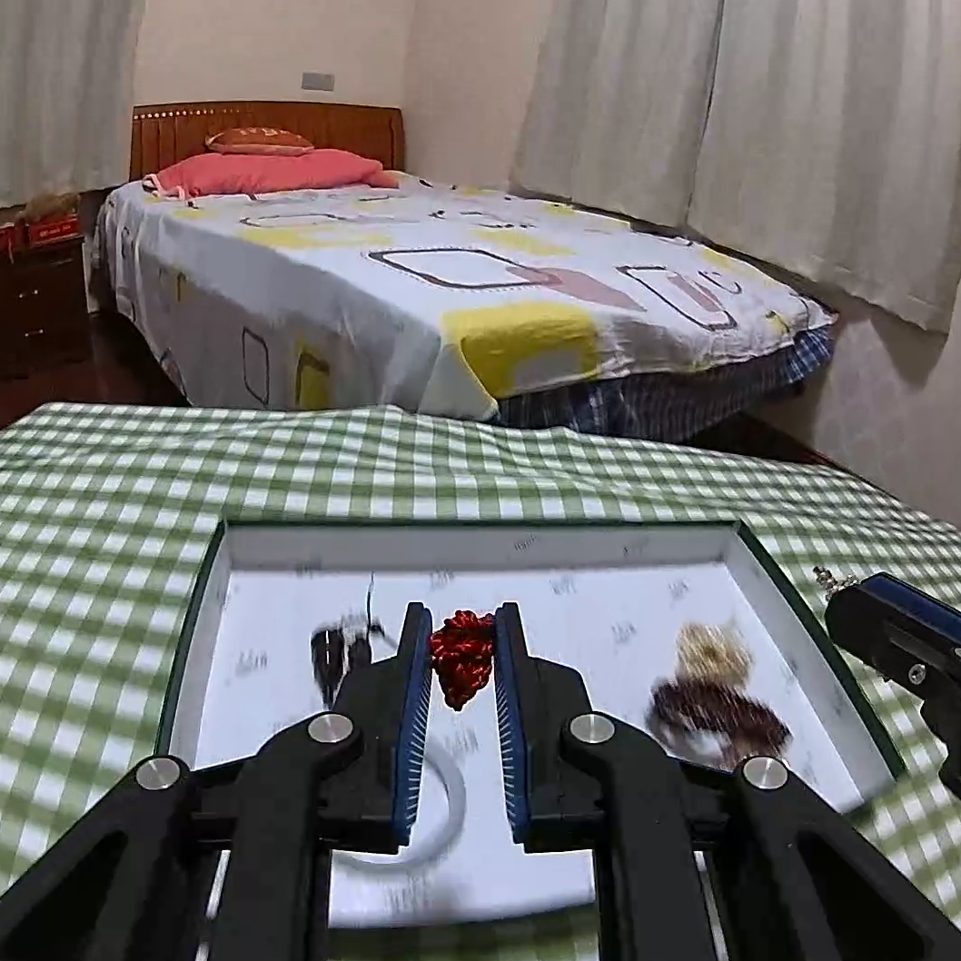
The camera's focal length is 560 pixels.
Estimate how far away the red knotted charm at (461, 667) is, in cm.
12.7
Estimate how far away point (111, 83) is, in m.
1.334
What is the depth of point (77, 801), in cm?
16.4
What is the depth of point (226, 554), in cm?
28.6
